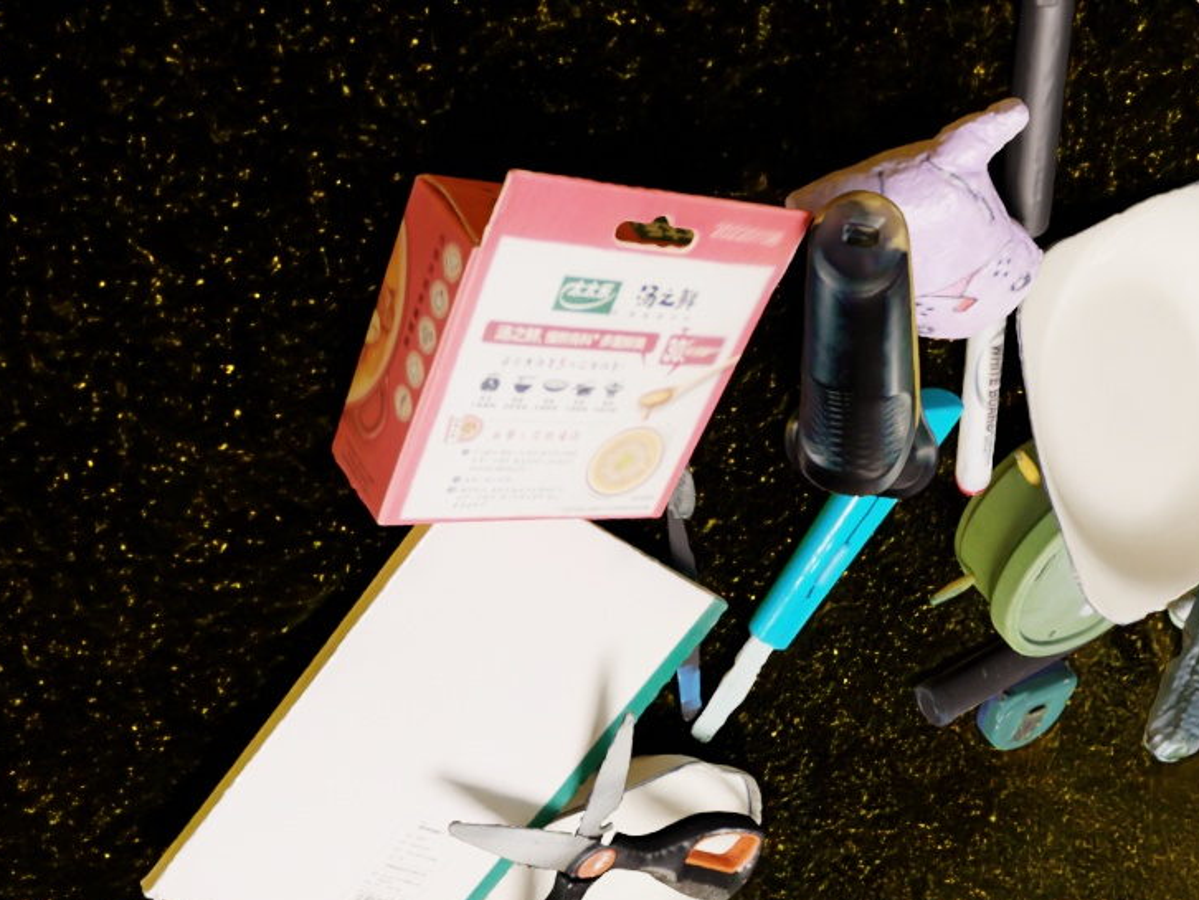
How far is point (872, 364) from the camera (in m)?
0.50
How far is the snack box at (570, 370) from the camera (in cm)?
48.2
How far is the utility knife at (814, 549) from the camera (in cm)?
68.1
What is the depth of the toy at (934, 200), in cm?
54.2
